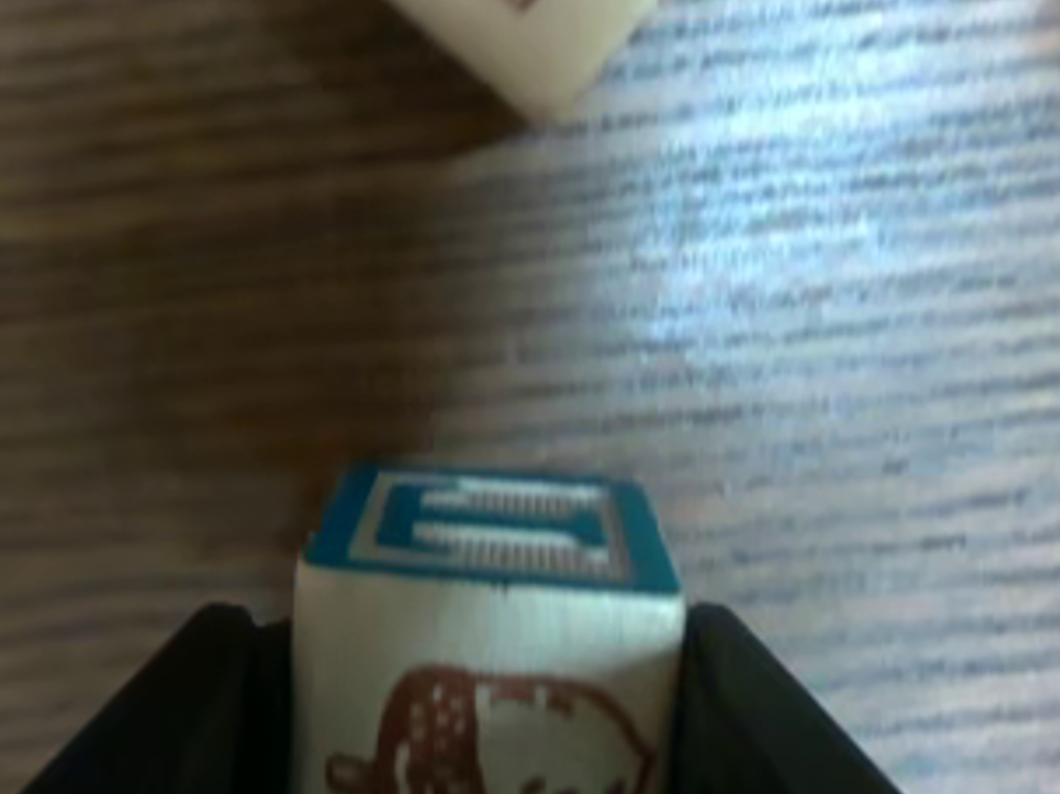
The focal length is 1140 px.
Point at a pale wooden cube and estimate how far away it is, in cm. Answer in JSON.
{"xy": [484, 582], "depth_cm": 8.5}
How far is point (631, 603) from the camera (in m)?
0.084
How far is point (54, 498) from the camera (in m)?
0.119
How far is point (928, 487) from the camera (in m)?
0.114
